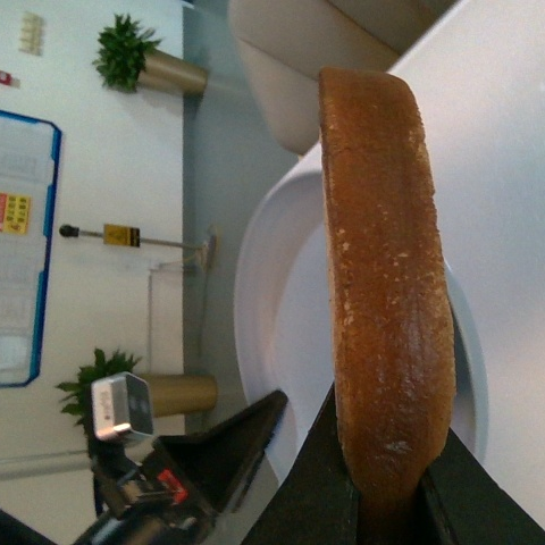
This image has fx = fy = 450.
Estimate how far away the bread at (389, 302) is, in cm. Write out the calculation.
Actual size ≈ 1.9 cm
Edges: (331, 306), (447, 299)
Size in pixels = √((447 - 331)² + (306 - 299)²) = 116 px
Depth = focal length · actual size / size in pixels = 450 · 1.9 / 116 = 7.4 cm
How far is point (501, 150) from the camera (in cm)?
48.8
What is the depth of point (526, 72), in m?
0.472
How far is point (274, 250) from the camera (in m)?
0.290
